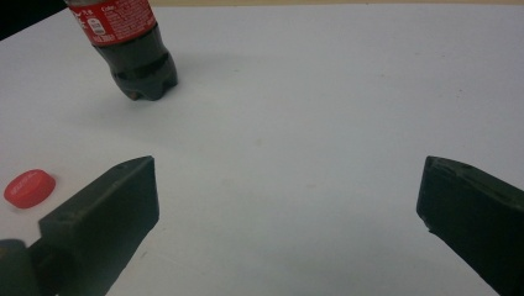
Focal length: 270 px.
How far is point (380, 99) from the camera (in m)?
0.228
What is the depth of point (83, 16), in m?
0.213
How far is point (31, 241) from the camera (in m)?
0.185
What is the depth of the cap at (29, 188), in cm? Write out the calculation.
Physical size ~ 2.5 cm
Edges: (18, 177), (42, 200)
Size in pixels = sqrt((42 - 18)**2 + (200 - 177)**2) = 33 px
Depth = focal length * physical size / size in pixels = 270 * 2.5 / 33 = 20.5 cm
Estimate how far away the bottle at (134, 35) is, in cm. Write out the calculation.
Physical size ~ 5.8 cm
Edges: (101, 56), (156, 22)
Size in pixels = sqrt((156 - 101)**2 + (56 - 22)**2) = 65 px
Depth = focal length * physical size / size in pixels = 270 * 5.8 / 65 = 24.1 cm
